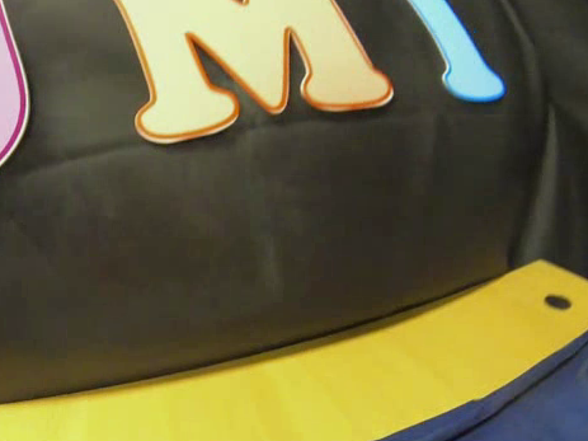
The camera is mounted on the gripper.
[request] So which is further, the surface at (98, 380) or the surface at (0, 41)? Reply in plain English.
[reply] Of the surface at (98, 380) and the surface at (0, 41), the camera is farther from the surface at (98, 380).
[request] Not the pixel distance, the real one: how far is the surface at (48, 235) from the wooden worktop at (260, 408)? Answer in centimeters. No need to be exact. Reply in plain English.
[reply] Measured in 3D, the distance from the surface at (48, 235) to the wooden worktop at (260, 408) is 33cm.
[request] Find the distance between the wooden worktop at (260, 408) and the camera. Answer in centimeters. No need to be exact. Reply in plain English.
[reply] From the lens, the wooden worktop at (260, 408) is about 41cm away.
